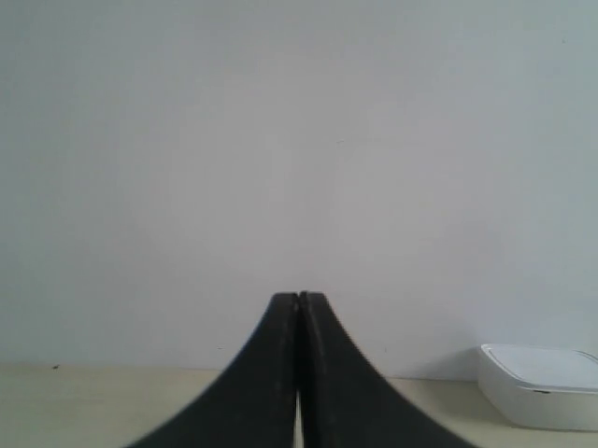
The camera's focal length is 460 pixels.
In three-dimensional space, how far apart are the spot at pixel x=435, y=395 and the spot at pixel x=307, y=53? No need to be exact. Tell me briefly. ~0.51 m
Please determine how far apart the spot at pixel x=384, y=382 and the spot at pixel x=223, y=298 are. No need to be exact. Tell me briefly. Best guess: 0.60 m.
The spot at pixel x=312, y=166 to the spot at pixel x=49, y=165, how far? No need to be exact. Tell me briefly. They're about 0.35 m apart.
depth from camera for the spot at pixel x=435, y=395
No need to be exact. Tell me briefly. Somewhere near 0.67 m.
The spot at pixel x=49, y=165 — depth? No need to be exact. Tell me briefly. 0.63 m.
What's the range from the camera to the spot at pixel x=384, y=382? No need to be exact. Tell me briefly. I'd say 0.08 m.
